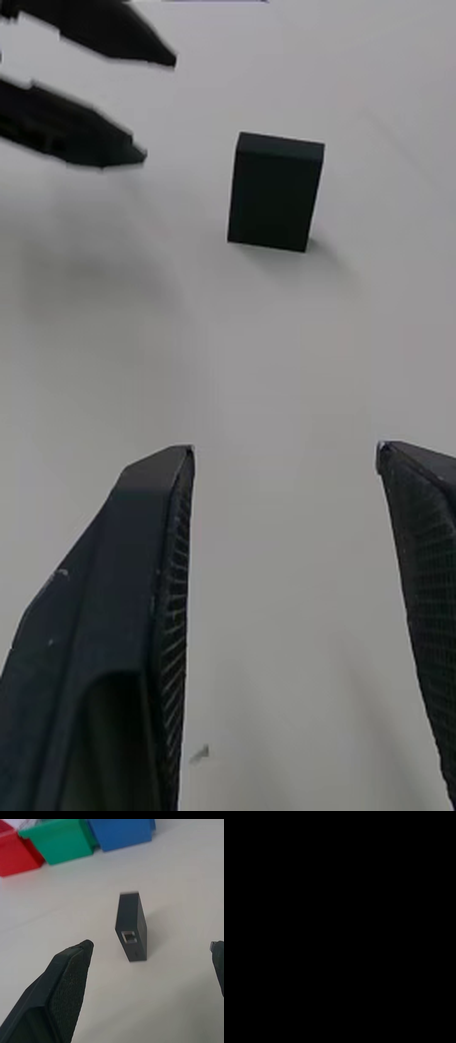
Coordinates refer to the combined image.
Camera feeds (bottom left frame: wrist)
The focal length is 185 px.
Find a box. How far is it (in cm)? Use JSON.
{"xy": [132, 928], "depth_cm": 15.0}
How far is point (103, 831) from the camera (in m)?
0.34
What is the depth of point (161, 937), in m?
0.20
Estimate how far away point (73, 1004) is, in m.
0.07
